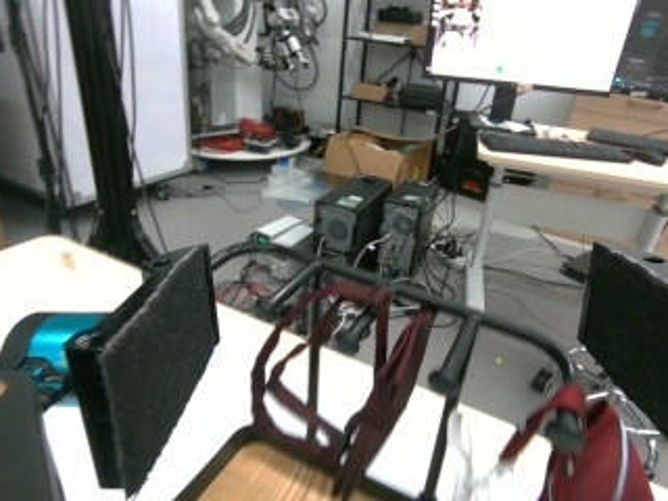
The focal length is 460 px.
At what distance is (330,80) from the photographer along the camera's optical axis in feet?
10.691

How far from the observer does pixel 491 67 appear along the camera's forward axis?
4.760 feet

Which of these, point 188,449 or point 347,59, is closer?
point 188,449

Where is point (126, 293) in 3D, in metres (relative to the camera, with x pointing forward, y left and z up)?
(0.566, 0.254, -0.053)

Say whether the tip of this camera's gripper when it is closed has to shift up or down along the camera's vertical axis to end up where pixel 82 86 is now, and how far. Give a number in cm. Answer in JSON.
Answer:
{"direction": "up", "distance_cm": 44.4}

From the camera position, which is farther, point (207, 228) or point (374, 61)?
point (374, 61)

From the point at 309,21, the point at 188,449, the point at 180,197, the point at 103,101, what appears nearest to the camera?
the point at 188,449

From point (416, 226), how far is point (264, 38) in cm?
184.5

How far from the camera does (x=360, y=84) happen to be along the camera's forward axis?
2887 mm

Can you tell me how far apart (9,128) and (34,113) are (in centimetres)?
107.4

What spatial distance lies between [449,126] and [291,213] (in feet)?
3.510

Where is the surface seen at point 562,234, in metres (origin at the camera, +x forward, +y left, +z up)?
(2.372, -1.222, 0.084)

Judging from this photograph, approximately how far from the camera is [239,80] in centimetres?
282.7

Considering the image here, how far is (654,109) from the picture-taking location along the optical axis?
1918mm

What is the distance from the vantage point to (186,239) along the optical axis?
6.622ft

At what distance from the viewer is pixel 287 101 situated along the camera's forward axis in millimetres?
3444

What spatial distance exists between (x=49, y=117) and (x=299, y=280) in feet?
3.727

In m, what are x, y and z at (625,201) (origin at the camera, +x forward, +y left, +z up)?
(1.681, -1.112, 0.187)

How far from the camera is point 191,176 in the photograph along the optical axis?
2733 millimetres

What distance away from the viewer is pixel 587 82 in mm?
1412

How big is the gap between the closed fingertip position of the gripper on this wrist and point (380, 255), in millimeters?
1682

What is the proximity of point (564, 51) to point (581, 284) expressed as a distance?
1.007 meters

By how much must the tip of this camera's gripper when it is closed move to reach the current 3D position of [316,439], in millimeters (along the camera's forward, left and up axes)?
(221, 26, -132)

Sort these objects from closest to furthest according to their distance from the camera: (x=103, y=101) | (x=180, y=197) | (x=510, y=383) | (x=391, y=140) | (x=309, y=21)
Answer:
(x=103, y=101) < (x=510, y=383) < (x=180, y=197) < (x=391, y=140) < (x=309, y=21)

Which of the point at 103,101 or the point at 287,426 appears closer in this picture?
the point at 287,426

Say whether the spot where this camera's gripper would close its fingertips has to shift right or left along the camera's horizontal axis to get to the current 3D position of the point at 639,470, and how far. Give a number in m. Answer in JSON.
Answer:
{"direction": "right", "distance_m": 0.134}

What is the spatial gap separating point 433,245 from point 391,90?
130.6 cm
